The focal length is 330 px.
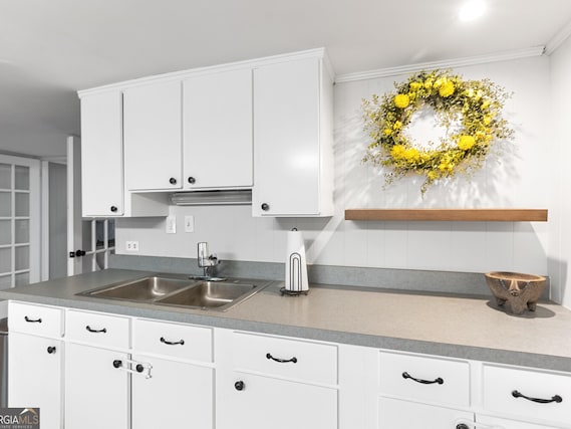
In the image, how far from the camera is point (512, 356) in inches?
40.3

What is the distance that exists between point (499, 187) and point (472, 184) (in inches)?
5.0

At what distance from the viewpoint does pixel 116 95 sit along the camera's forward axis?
81.6 inches

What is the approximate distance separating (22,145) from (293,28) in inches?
140

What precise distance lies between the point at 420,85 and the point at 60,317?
220 centimetres

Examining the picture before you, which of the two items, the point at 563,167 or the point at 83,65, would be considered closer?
the point at 563,167

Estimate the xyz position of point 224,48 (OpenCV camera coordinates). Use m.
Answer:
(-0.30, -0.82, 1.64)

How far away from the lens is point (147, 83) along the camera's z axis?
199 cm

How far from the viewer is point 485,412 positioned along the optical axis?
3.48 feet

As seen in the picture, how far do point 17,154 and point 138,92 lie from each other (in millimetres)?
2890

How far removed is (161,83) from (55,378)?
5.52 ft

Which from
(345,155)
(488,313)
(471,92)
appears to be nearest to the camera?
(488,313)

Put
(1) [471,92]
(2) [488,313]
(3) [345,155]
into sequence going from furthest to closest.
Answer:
1. (3) [345,155]
2. (1) [471,92]
3. (2) [488,313]

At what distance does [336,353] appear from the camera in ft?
4.02

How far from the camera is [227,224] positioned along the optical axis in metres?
2.18

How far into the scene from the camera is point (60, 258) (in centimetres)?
442

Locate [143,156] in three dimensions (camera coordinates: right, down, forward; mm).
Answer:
(-854, -350, 2004)

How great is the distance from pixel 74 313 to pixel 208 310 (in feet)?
2.45

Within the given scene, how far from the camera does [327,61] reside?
5.64 ft

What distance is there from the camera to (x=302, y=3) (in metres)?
1.27

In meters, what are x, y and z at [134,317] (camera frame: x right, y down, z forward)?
(-0.70, 0.48, 1.55)

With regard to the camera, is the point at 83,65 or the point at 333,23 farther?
the point at 83,65

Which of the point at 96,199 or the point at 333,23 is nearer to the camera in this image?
the point at 333,23
